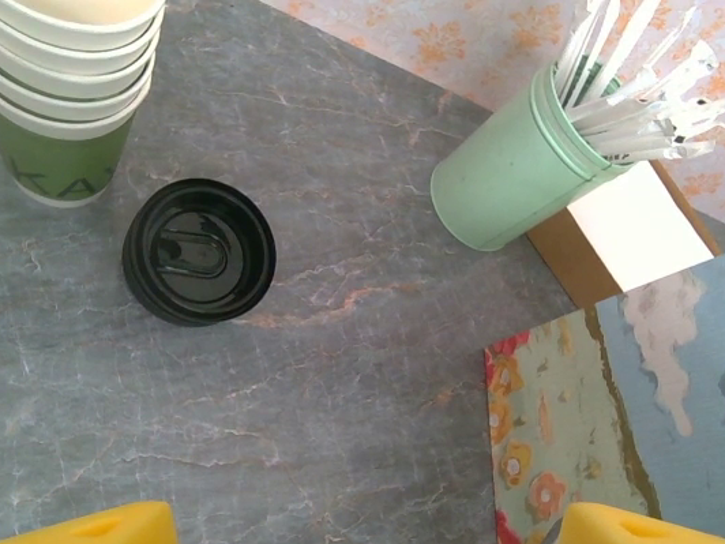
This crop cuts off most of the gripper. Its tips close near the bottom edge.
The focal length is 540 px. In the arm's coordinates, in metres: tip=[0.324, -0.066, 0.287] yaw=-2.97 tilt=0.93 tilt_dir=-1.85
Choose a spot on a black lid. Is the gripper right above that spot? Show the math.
Black lid: pixel (198, 252)
Spot straight below the gripper: (138, 527)
Error right in the image ≈ 0.007 m
Error up in the image ≈ 0.165 m
Image right, in the arm's axes = (cos(yaw), sin(yaw)) = (cos(-2.97), sin(-2.97)) = (-0.985, -0.171)
Image up, in the arm's axes = (-sin(yaw), cos(yaw)) = (0.171, -0.985)
Move = error right × image right + error up × image up = 0.007 × (-0.985, -0.171) + 0.165 × (0.171, -0.985) = (0.021, -0.164) m
New position = tip + move = (0.324, -0.066) + (0.021, -0.164) = (0.345, -0.230) m
Length of the move = √(0.021² + (-0.164)²) = 0.165 m
Lined up (within 0.02 m)? 0.165 ≥ 0.02, so no
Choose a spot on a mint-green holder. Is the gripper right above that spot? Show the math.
Mint-green holder: pixel (525, 164)
Spot straight below the gripper: (138, 527)
Error right in the image ≈ 0.238 m
Error up in the image ≈ 0.271 m
Image right, in the arm's axes = (cos(yaw), sin(yaw)) = (cos(-2.97), sin(-2.97)) = (-0.985, -0.171)
Image up, in the arm's axes = (-sin(yaw), cos(yaw)) = (0.171, -0.985)
Move = error right × image right + error up × image up = 0.238 × (-0.985, -0.171) + 0.271 × (0.171, -0.985) = (-0.188, -0.308) m
New position = tip + move = (0.324, -0.066) + (-0.188, -0.308) = (0.136, -0.374) m
Length of the move = √((-0.188)² + (-0.308)²) = 0.361 m
Lined up (within 0.02 m)? 0.361 ≥ 0.02, so no
